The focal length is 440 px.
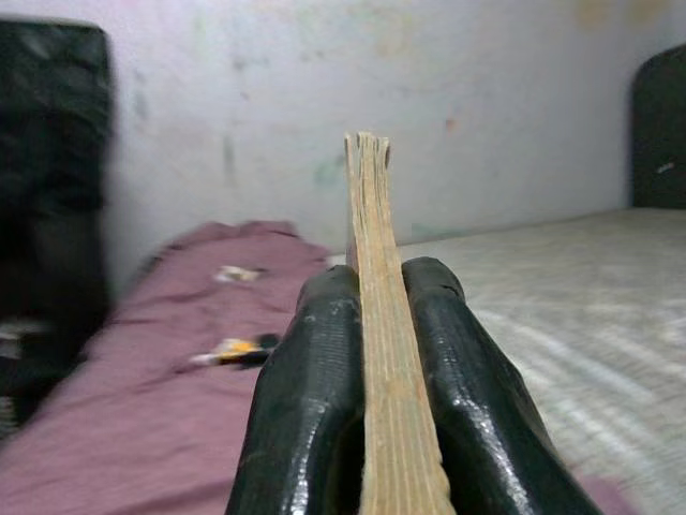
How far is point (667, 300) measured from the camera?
685mm

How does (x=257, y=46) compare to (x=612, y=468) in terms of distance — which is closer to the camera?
(x=612, y=468)

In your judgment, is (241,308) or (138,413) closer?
(138,413)

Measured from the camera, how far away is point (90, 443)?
44.2 cm

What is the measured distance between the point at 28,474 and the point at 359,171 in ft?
1.547

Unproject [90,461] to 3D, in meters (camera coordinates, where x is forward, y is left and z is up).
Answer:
(0.411, 0.239, -0.192)

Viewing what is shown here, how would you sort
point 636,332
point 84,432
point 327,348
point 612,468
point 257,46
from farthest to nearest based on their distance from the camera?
point 257,46 → point 636,332 → point 84,432 → point 612,468 → point 327,348

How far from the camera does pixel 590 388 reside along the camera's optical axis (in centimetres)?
46.7

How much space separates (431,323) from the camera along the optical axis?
0.068 m

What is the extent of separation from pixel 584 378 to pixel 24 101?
1049mm

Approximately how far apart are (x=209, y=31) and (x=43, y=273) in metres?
0.778

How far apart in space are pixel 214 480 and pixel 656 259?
0.984m

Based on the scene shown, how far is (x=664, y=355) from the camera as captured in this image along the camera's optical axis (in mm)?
519

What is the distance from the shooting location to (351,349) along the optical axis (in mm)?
65

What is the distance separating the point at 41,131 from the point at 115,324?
0.400 m

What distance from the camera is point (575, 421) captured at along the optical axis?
0.416m

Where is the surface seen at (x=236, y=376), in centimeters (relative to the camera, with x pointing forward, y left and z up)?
(55.1, 13.7, -14.9)

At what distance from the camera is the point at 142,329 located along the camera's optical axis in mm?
777

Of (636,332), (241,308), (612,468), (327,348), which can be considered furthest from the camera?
(241,308)

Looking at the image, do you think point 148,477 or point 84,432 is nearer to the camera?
point 148,477

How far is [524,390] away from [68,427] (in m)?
0.562

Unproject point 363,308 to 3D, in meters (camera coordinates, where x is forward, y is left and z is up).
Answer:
(0.074, -0.003, -0.009)

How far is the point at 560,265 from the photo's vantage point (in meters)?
0.964
